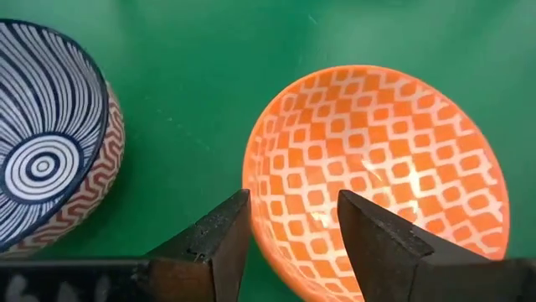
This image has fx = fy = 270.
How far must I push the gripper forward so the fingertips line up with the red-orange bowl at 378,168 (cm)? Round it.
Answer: 6
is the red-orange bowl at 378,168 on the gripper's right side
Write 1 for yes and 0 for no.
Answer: 1
